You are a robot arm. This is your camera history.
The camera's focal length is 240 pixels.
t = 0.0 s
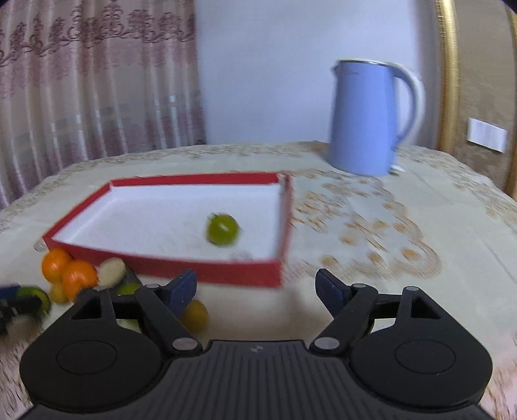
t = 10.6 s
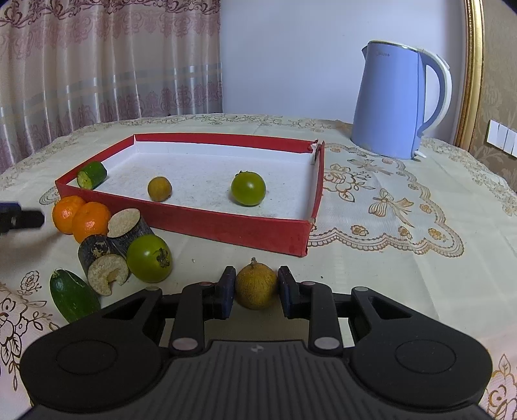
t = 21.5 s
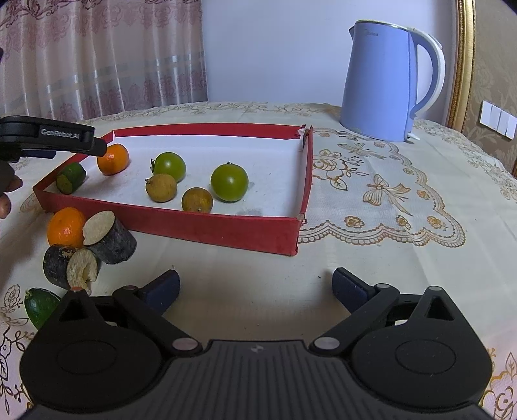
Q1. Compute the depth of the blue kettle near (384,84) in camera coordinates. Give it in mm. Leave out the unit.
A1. 342

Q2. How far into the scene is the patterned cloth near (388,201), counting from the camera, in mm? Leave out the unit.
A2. 230

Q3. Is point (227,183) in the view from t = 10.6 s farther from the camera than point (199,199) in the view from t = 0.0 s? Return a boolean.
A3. false

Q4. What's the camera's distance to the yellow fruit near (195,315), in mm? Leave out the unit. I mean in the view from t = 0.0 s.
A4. 165

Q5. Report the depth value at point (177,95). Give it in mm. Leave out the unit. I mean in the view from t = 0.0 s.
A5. 1197

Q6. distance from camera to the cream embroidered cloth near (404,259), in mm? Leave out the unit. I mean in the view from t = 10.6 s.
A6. 186

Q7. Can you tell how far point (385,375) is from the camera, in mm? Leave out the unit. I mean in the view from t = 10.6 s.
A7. 40

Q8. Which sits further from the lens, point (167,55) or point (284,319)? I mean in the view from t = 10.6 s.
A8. point (167,55)

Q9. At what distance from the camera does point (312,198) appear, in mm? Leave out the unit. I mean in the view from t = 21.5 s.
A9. 236

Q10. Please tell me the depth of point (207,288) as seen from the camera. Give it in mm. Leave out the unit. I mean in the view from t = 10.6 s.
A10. 94

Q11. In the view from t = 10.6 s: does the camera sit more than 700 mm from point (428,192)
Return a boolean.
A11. false

